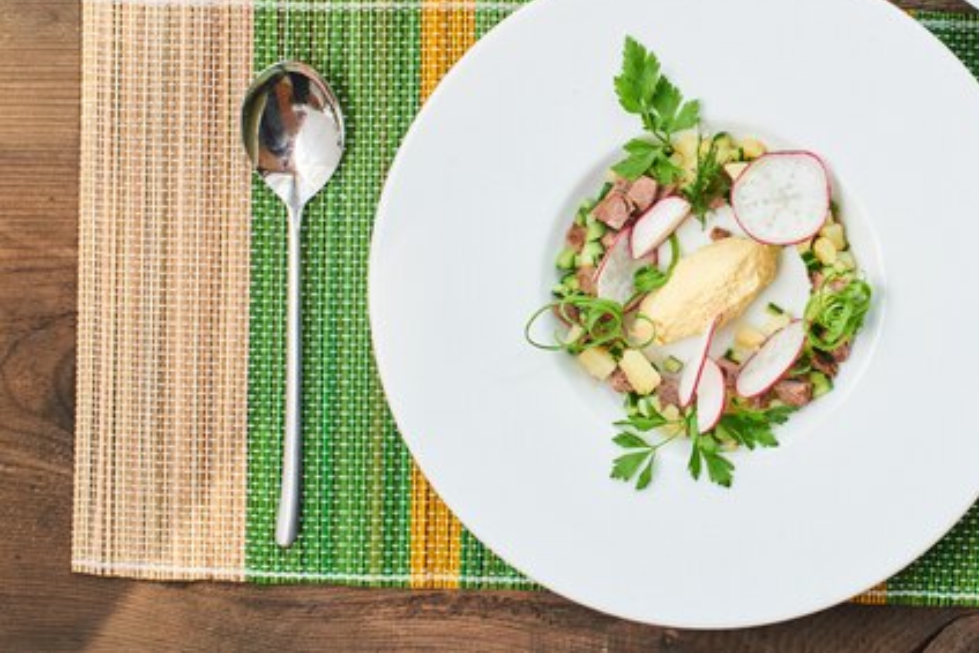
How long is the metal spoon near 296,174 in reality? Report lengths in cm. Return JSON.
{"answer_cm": 20.2}
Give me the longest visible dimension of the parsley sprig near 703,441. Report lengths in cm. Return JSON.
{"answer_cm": 7.2}
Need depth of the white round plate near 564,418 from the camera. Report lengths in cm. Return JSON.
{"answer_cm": 84.4}
